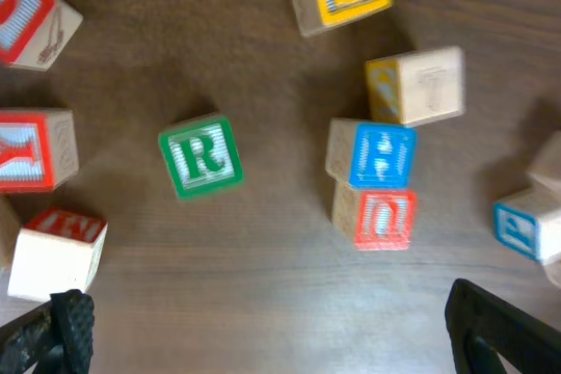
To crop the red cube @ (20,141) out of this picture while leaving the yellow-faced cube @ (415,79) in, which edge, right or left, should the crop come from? left
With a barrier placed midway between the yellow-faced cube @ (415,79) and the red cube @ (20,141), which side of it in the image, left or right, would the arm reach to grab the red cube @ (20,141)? left
